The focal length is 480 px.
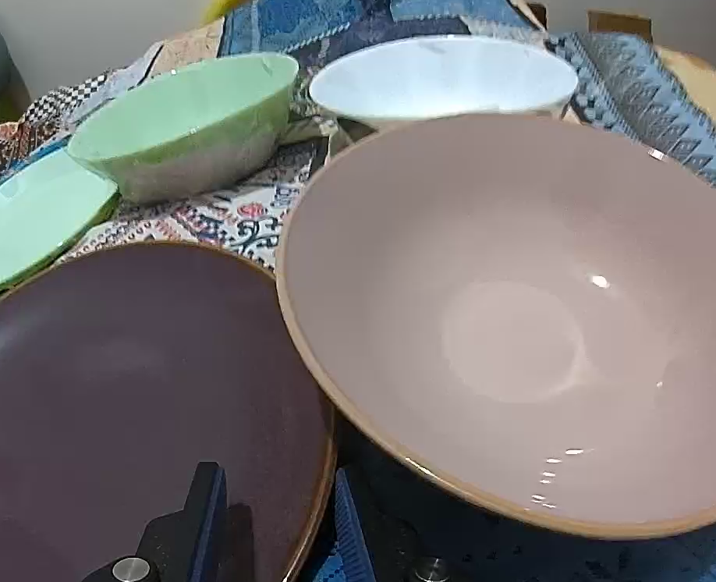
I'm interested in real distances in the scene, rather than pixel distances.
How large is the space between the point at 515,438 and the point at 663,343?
0.234ft

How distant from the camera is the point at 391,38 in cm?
49.1

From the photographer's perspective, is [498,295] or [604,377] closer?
[604,377]

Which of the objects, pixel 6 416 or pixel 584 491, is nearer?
pixel 584 491

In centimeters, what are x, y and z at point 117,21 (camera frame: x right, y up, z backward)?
(-76.1, 97.0, -132.5)

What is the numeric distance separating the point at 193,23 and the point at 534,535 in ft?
5.567

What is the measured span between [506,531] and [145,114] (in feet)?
1.063

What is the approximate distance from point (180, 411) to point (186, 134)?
0.432ft

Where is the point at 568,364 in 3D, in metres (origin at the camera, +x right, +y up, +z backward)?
(0.072, -0.022, -0.151)

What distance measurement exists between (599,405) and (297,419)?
9.5cm

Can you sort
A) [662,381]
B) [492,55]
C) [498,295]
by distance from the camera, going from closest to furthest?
[662,381]
[498,295]
[492,55]

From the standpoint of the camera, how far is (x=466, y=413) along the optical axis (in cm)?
14.0

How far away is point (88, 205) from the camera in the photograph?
0.992 feet

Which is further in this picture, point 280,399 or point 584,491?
point 280,399

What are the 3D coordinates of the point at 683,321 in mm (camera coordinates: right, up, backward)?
(116, -6, -142)

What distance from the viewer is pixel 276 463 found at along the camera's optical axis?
0.404ft

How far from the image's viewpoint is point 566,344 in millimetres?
156

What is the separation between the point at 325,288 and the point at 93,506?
99mm

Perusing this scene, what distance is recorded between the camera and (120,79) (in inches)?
28.06

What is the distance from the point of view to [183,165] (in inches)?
8.75

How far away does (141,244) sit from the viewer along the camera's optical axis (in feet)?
0.631

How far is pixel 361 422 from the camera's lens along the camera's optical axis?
0.088 m

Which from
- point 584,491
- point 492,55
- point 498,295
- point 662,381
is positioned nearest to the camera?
point 584,491
